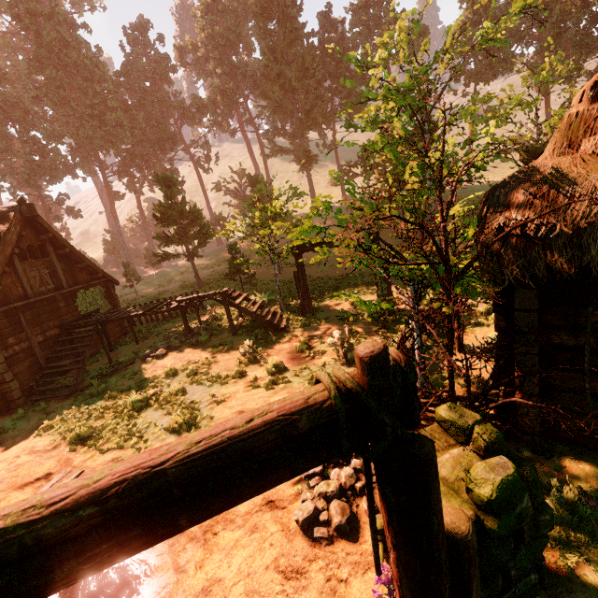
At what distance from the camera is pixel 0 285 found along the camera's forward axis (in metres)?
12.2

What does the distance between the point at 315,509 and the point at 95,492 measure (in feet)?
14.0

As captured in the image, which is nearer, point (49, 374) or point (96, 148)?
point (49, 374)

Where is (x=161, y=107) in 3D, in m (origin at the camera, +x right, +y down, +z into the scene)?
(-18.61, -25.80, 40.38)

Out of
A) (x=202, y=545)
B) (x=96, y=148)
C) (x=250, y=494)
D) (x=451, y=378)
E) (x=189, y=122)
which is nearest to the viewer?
(x=250, y=494)

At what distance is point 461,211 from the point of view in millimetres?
6629

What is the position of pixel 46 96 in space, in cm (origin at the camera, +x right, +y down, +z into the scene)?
(-2640, -2113, 3123)

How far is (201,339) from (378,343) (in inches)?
486

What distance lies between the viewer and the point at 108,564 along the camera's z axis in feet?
4.19

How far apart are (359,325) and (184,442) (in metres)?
11.4

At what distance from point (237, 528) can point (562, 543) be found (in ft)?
14.6

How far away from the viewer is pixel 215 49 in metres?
39.7

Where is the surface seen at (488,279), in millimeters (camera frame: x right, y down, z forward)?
(2998, -304, 4738)

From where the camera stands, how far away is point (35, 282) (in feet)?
45.4

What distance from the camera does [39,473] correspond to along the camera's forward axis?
703cm

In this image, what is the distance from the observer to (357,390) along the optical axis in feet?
4.96

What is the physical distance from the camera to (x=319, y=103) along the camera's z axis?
41.3 meters

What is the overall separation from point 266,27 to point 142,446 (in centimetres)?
4918

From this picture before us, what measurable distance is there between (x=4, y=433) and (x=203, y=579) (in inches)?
389

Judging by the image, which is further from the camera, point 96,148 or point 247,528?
point 96,148

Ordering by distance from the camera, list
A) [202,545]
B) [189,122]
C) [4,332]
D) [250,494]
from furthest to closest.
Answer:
1. [189,122]
2. [4,332]
3. [202,545]
4. [250,494]

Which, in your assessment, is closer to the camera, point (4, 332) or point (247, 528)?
point (247, 528)

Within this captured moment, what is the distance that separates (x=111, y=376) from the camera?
39.2 ft
